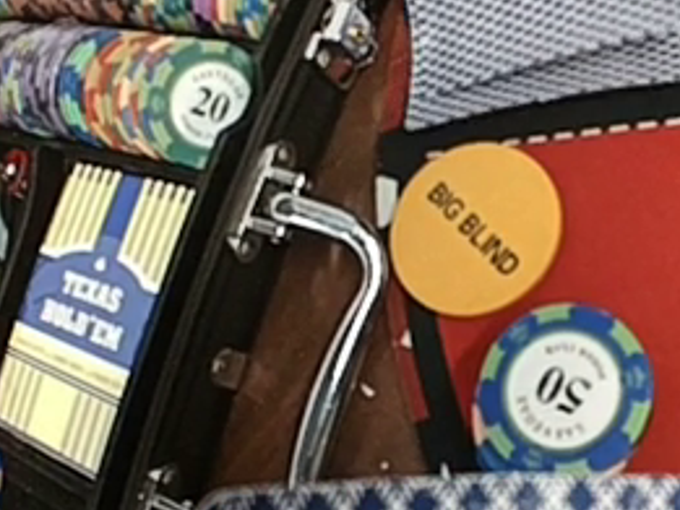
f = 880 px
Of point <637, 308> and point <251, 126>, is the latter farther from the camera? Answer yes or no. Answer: Yes
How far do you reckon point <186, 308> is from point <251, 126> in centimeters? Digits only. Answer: 5.3
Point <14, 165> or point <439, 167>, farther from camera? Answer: point <14, 165>
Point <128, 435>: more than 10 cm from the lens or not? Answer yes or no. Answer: Yes
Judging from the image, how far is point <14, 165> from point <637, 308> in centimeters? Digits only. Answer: 23.3
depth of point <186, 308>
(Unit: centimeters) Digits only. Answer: 23.8
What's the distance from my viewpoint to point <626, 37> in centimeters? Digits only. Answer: 21.9
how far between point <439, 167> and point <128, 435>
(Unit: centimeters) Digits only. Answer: 11.2
